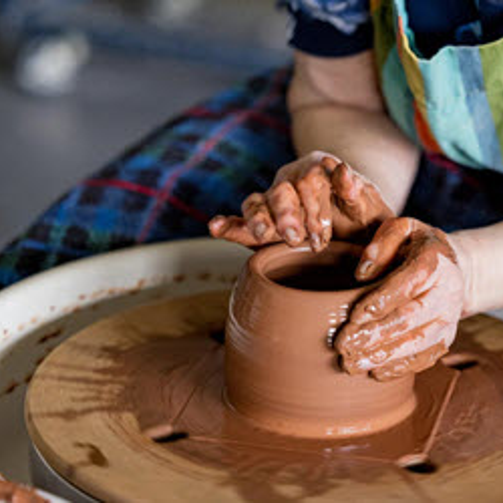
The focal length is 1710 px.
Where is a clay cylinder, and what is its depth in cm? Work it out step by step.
Pixel: (302, 349)
Endpoints: (262, 250), (339, 437)
Size in pixels = sqrt((339 - 262)^2 + (437 - 250)^2) = 202 px
Real size: about 13.0 cm
Distance = focal length * real size / size in pixels = 1710 * 13.0 / 202 = 110.0 cm
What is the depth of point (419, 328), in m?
1.083
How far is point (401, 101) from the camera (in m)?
1.362
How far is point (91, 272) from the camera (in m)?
1.288
